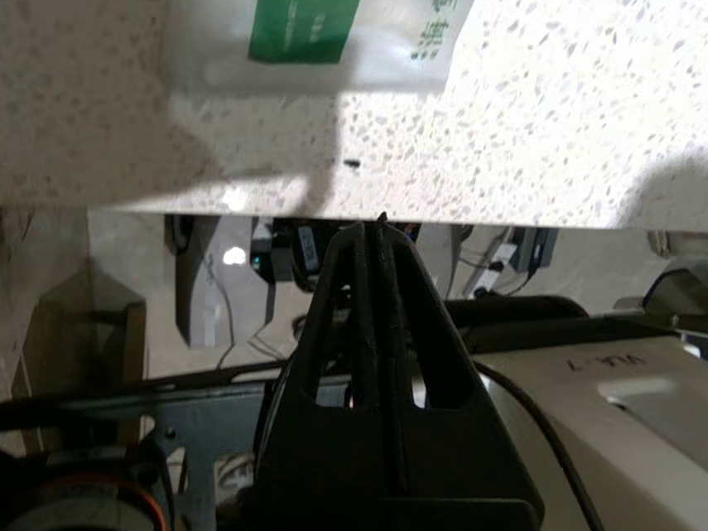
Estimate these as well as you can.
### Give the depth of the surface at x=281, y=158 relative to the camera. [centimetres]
about 19.9 cm

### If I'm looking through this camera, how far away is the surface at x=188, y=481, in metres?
about 0.329 m

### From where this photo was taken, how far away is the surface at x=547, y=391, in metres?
about 0.340 m

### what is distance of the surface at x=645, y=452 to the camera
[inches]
about 11.2 in

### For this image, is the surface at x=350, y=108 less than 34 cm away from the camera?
yep

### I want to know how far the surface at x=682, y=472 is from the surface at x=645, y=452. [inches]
about 0.7 in

